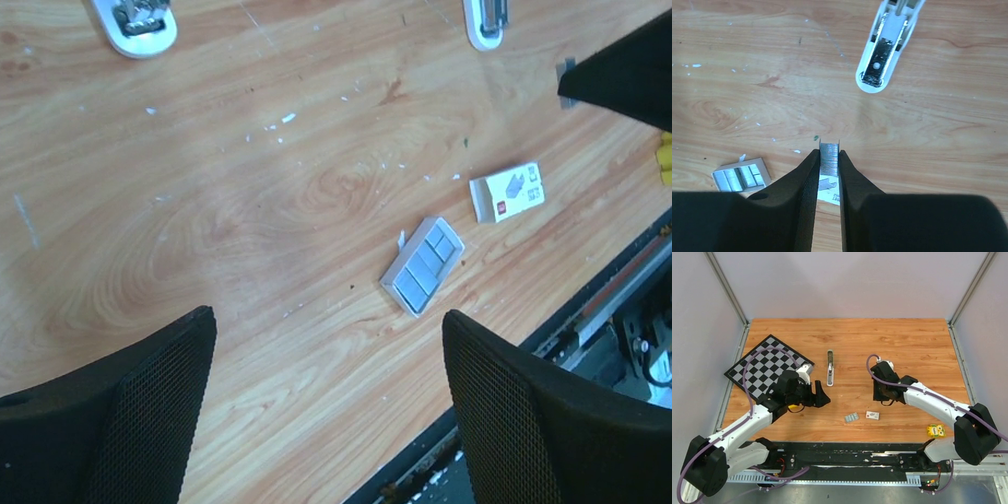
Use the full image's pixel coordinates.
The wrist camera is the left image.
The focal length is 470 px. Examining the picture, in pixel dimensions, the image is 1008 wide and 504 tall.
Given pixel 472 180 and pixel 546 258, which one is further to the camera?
pixel 546 258

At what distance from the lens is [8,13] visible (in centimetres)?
18.5

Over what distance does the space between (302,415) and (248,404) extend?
33 millimetres

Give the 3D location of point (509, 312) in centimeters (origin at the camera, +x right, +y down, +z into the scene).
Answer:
(12.7, 4.5, 34.8)

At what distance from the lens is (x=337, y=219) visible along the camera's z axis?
0.268 metres

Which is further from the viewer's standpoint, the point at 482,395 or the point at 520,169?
the point at 520,169

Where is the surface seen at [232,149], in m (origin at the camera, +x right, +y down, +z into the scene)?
(-0.052, -0.051, 0.235)

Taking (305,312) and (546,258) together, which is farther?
(546,258)

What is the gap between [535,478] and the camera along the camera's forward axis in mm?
81

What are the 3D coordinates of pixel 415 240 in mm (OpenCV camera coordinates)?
(48, -7, 290)

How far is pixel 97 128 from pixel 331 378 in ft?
0.569

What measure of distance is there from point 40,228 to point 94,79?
68 mm

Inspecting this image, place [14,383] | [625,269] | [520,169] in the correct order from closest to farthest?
[14,383], [520,169], [625,269]

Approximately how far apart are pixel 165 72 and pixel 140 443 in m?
0.179

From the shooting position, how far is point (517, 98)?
13.72 inches

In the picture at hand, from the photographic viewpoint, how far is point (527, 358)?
10.2 cm

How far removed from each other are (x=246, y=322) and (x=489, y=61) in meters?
0.245

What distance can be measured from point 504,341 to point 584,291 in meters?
0.336

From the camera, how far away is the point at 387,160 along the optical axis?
0.941 feet

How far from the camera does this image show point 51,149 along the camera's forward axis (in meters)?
0.194

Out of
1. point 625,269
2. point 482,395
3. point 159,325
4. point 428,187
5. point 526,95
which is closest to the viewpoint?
point 482,395

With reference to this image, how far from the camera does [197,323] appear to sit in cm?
12.8

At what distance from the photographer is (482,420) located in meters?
0.109
